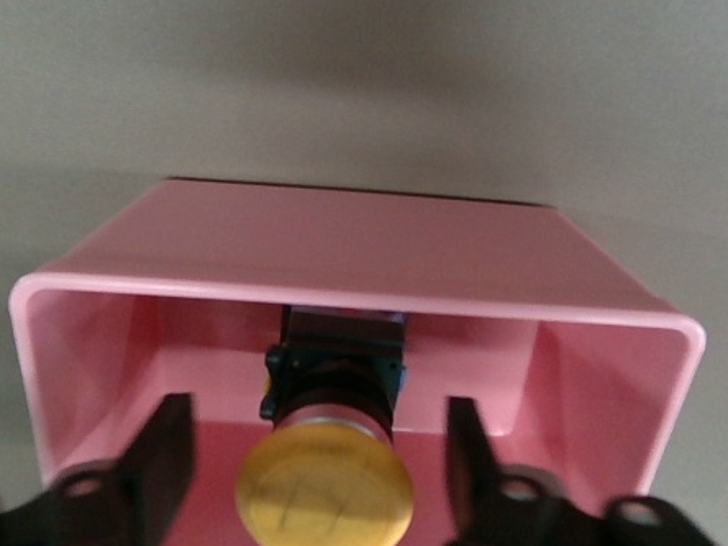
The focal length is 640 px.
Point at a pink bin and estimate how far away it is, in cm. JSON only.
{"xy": [574, 361], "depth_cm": 18.9}
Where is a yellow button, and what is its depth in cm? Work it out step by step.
Location: (325, 500)
Edge pixels: (236, 496), (412, 496)
Size in pixels = 412 - 236 = 176 px
Real size ≈ 3.7 cm
Distance = focal length · real size / size in pixels = 640 · 3.7 / 176 = 13.5 cm
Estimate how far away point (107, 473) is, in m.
0.120
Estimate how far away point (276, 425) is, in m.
0.144
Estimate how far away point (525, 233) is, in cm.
17.6
